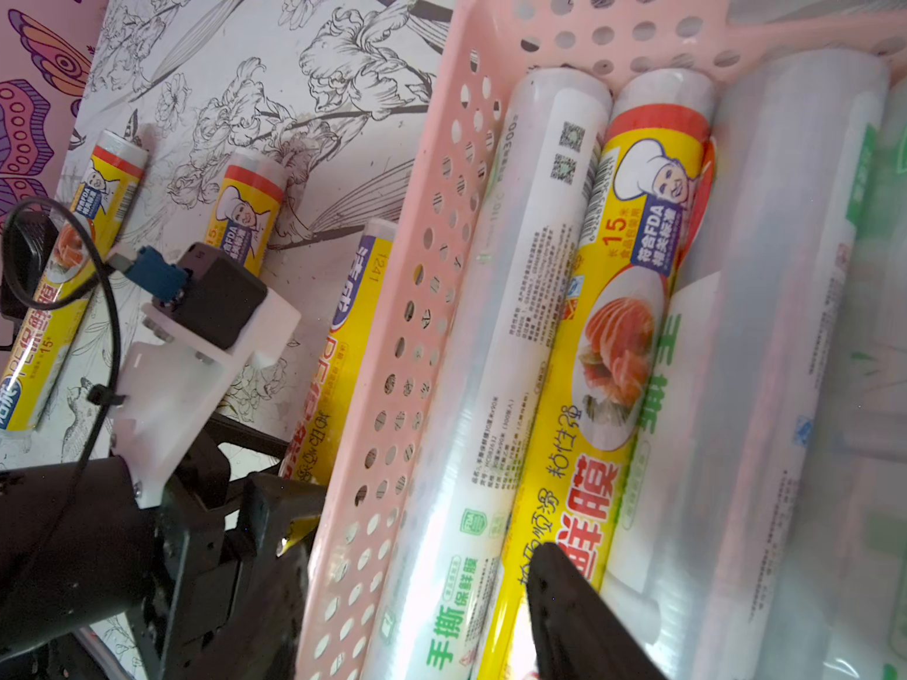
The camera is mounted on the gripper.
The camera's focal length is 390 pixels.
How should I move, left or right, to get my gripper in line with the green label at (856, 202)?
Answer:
Right.
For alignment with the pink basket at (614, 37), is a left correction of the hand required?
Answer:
No
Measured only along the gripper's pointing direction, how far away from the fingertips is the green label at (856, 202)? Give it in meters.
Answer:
Still 0.073 m.
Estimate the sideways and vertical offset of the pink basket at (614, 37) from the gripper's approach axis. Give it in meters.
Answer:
It's 0.077 m to the right and 0.120 m up.
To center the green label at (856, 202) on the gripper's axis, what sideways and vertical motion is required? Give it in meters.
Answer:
The alignment correction needed for the green label at (856, 202) in the gripper's own frame is 0.142 m to the right and 0.069 m up.
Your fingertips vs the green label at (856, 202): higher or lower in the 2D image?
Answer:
In the 2D image, the fingertips appear lower than the green label at (856, 202).
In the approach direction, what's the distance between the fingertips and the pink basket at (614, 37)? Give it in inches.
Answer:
Approximately 5.1 in.
